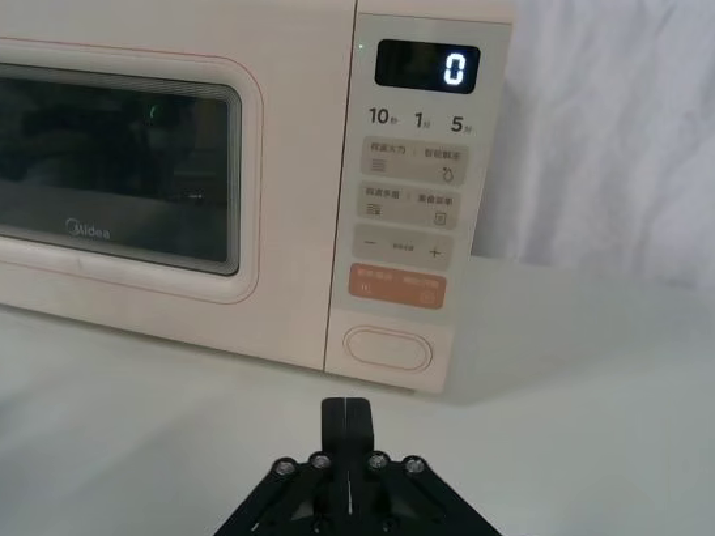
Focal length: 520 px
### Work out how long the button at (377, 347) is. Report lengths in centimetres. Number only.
5.6

